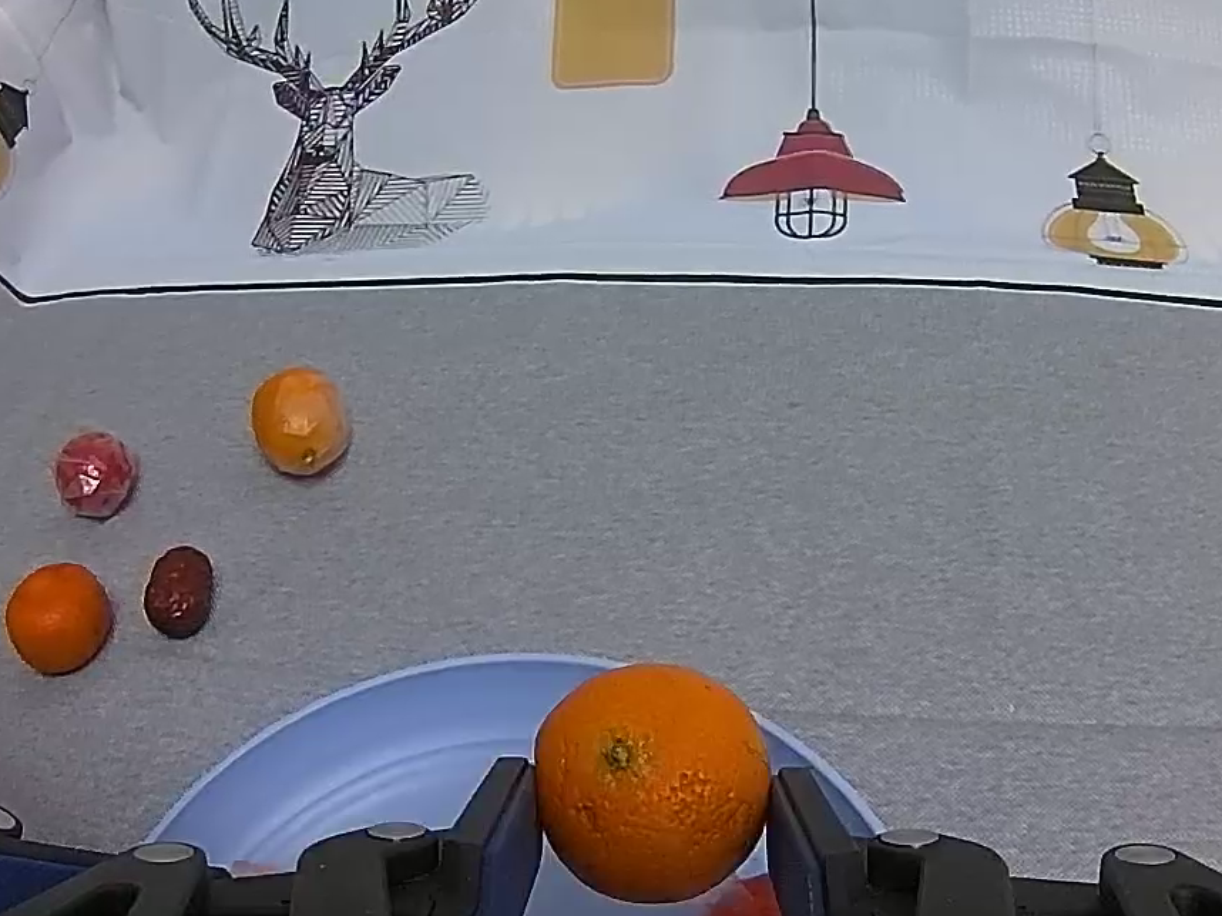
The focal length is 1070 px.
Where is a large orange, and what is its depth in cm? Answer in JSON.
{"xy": [651, 781], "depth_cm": 14.0}
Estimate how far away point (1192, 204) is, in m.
0.43
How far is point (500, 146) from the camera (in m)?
0.49
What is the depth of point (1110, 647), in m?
0.29
